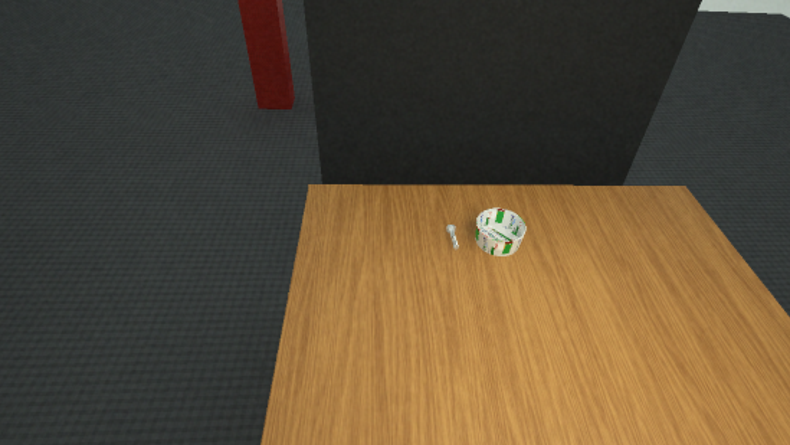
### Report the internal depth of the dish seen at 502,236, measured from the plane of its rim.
2.0 in

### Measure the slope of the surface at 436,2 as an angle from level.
90°

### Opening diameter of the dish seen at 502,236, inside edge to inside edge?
4.5 in

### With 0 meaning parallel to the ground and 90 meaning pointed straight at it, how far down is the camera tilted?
43°

